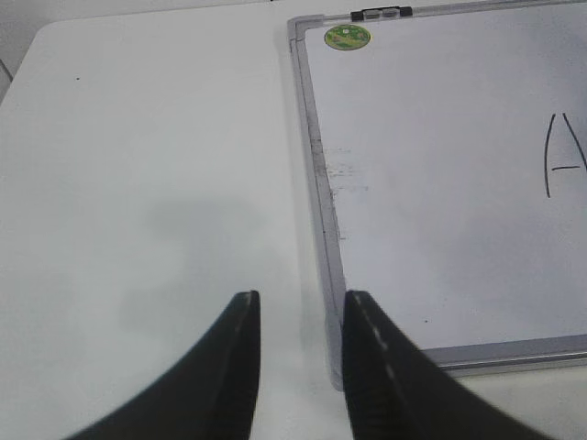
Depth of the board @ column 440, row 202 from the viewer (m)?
approximately 0.382 m
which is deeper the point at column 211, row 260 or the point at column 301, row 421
the point at column 211, row 260
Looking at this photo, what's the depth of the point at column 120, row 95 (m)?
approximately 0.510 m
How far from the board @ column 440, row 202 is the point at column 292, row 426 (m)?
approximately 0.213 m
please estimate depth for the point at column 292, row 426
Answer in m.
approximately 0.280 m
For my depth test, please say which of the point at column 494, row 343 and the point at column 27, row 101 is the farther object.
the point at column 27, row 101
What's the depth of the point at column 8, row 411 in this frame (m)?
approximately 0.297 m
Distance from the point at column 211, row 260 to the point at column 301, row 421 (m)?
approximately 0.139 m
